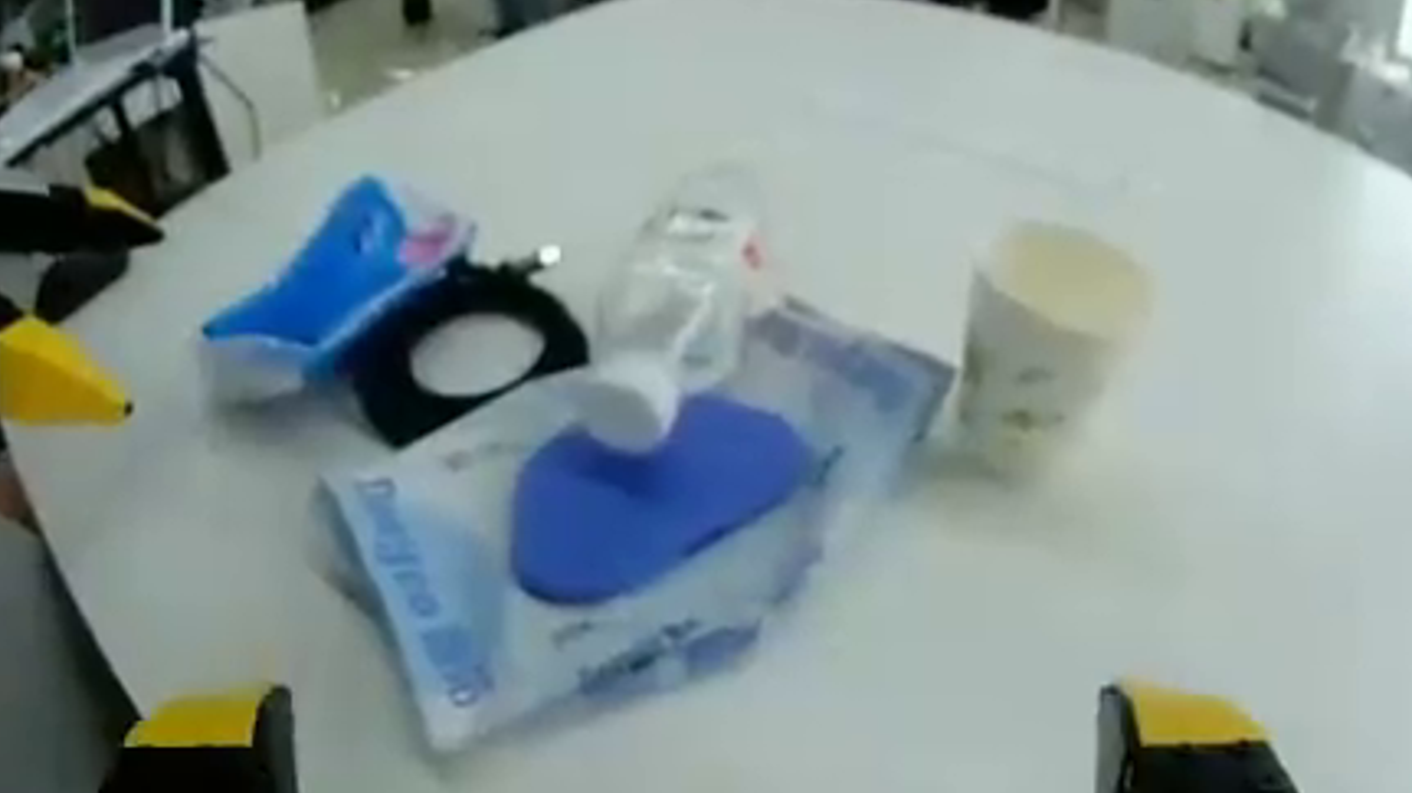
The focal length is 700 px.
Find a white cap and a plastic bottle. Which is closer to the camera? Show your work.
White cap: pixel (627, 398), depth ≈ 22.2 cm
Plastic bottle: pixel (679, 306), depth ≈ 25.1 cm
Depths: 22.2 < 25.1
Answer: white cap
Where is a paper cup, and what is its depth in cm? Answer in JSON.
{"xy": [1063, 299], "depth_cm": 19.9}
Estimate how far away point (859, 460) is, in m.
0.233
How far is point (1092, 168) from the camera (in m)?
0.455
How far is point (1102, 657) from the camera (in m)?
0.184
